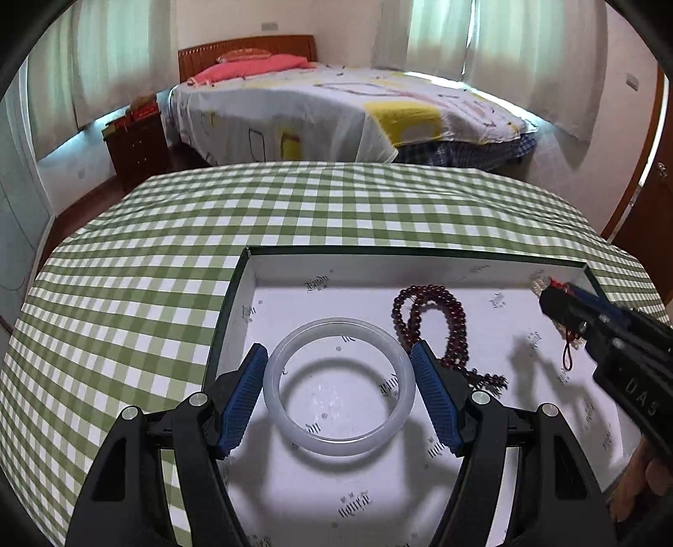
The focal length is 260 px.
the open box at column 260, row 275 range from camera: 185 mm
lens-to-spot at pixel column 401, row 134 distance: 422 mm
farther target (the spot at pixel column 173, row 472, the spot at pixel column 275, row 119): the spot at pixel column 275, row 119
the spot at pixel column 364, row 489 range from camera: 104 mm
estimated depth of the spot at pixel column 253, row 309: 174 mm
